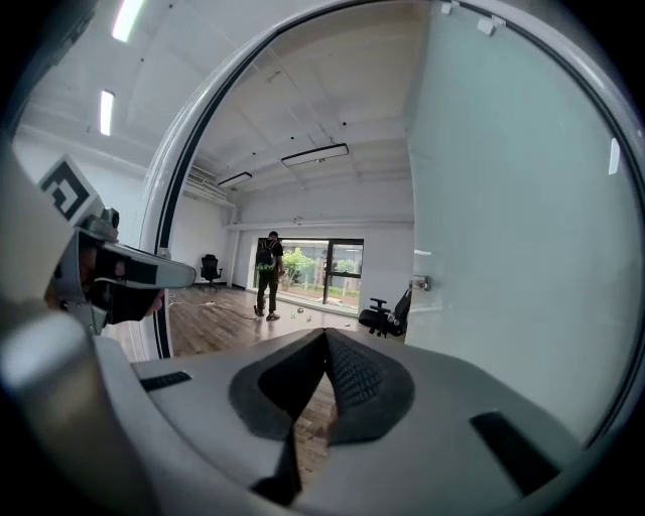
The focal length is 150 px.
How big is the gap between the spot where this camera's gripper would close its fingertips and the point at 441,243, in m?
0.70

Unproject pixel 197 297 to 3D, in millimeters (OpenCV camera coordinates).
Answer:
(-2892, 1013, 2822)

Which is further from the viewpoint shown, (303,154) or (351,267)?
(351,267)

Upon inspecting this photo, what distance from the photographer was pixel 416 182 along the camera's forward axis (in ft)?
2.73

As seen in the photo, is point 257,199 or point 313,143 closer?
point 313,143

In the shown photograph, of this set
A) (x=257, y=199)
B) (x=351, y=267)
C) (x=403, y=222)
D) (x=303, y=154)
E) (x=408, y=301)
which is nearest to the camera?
(x=408, y=301)

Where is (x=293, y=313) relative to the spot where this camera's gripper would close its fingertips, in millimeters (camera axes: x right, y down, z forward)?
(-621, 1229, 2964)

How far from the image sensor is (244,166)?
10.756 ft

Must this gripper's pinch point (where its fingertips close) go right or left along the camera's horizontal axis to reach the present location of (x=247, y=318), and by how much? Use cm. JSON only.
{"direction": "left", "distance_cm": 134.1}

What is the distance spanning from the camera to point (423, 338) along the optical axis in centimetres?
60.0

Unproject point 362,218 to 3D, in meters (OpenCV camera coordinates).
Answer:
(0.802, -0.732, 3.033)

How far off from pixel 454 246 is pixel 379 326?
1.56 meters

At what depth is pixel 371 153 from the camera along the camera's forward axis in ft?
8.72

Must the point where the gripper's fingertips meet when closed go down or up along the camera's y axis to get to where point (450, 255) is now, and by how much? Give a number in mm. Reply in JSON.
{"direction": "up", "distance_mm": 46}

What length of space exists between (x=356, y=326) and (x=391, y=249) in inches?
67.74

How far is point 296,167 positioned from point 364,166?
161.2cm

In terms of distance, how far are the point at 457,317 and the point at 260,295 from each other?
293.6cm

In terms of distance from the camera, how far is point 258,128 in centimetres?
225.4

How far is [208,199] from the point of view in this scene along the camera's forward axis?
12.664 ft

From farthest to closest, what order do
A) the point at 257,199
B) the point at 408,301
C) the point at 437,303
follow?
the point at 257,199, the point at 408,301, the point at 437,303

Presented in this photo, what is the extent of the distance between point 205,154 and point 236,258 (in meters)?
3.31

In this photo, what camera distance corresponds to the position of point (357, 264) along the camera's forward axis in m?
3.57

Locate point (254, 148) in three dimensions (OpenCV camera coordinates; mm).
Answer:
(-1517, -2315, 2791)

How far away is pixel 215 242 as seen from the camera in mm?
4441

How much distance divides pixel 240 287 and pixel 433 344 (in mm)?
5348

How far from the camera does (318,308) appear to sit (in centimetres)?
362.5
